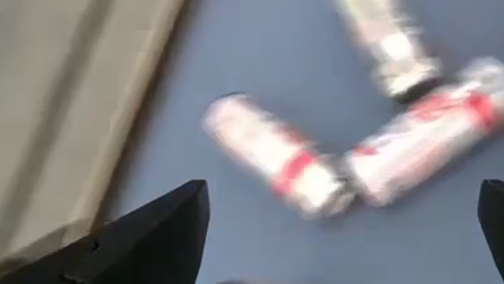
Q1. What direction, left or right, puts the gripper in line with the silver can near (452, 118)?
A1. Right

Q2. How much does the wrist need to advance for the fingertips to be even with the silver can near (452, 118), in cm? Round it.
A2. 23cm

